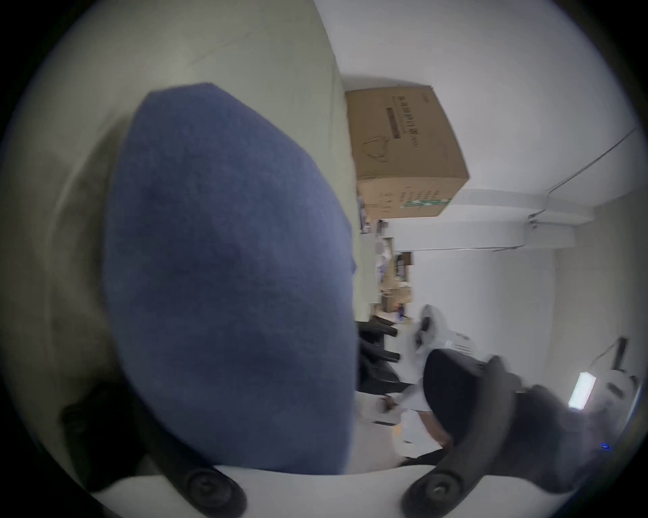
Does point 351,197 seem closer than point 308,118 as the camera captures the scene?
No

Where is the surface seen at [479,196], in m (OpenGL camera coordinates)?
(2.032, 0.829, -1.886)

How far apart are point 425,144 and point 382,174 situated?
0.255 meters

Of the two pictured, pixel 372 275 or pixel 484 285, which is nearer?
pixel 372 275

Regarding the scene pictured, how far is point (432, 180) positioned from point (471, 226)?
2.962m

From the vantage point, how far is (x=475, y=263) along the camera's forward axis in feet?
8.912

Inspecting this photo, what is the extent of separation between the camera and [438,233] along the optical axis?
283.7 cm

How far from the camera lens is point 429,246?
2868 millimetres

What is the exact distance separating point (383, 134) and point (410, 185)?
0.840 feet

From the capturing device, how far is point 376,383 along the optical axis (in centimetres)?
14.6

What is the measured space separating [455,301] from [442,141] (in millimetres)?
3023

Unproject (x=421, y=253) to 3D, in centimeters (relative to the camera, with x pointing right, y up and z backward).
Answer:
(164.8, 11.0, -298.1)

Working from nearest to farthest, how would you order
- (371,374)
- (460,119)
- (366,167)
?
(371,374)
(366,167)
(460,119)

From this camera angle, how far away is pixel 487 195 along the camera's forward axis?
1.843 meters

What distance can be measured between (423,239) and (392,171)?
2.619m

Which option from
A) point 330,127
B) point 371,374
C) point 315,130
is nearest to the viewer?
point 371,374

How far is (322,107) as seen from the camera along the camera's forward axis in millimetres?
262

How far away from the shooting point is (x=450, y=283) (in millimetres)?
2816

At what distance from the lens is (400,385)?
0.483ft

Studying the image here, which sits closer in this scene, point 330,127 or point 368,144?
point 330,127

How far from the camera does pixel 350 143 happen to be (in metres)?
0.699

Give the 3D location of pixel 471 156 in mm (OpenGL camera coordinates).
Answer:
(1316, 923, -1219)

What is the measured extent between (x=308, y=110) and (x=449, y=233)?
3.371 meters
